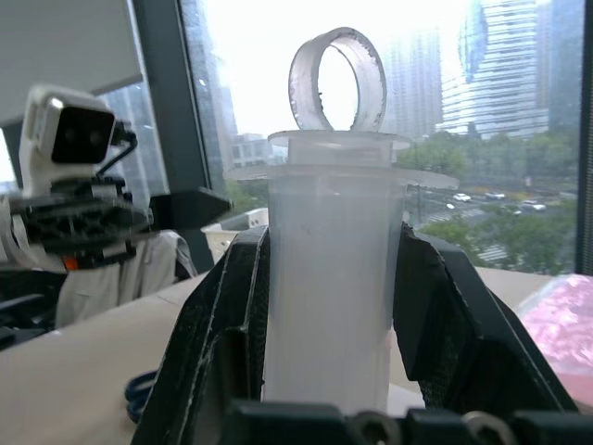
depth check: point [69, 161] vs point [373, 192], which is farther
point [69, 161]
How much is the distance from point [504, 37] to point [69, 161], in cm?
The distance is about 101.9cm.
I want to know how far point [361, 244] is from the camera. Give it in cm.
Estimated at 8.5cm.
